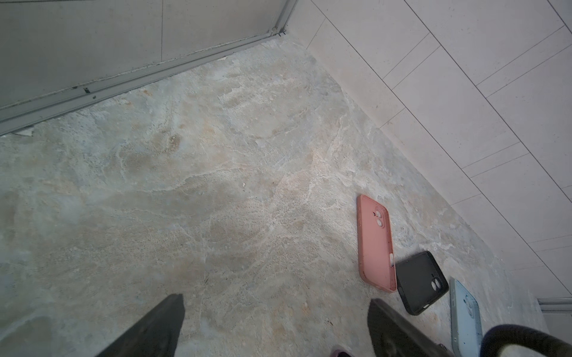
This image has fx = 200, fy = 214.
Only counting the approach direction, the pink case at 374,244 is forward of the fingertip plane by 0.208 metres.
